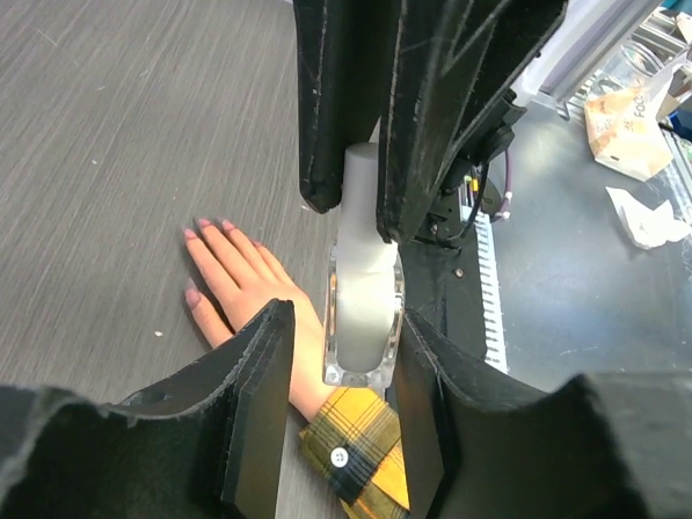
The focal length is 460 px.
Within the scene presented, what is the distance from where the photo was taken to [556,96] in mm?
759

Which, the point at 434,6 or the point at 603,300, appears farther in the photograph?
the point at 603,300

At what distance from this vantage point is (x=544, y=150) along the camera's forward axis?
670 millimetres

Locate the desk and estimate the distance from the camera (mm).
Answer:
(107, 114), 431 mm

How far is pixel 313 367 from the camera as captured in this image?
335 millimetres

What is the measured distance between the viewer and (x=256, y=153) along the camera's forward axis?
472 mm

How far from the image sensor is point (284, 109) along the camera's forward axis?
0.52 m

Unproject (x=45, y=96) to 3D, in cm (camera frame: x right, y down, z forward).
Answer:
(-27.8, -15.1, 41.8)

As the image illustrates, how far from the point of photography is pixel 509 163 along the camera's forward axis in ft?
1.99

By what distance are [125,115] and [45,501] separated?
1.553 feet

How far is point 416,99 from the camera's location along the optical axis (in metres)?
0.09

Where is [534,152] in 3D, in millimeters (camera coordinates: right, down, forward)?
(276, -157, 657)

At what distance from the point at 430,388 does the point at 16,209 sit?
394 mm

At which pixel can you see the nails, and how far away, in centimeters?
(205, 225), 39.5 centimeters

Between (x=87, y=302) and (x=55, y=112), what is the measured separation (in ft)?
0.64

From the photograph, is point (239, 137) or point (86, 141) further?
point (239, 137)

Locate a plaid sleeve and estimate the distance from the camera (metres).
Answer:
(357, 438), 0.308 metres

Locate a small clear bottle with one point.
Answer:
(362,346)

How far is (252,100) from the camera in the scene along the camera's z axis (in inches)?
20.07

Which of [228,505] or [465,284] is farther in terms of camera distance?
[465,284]
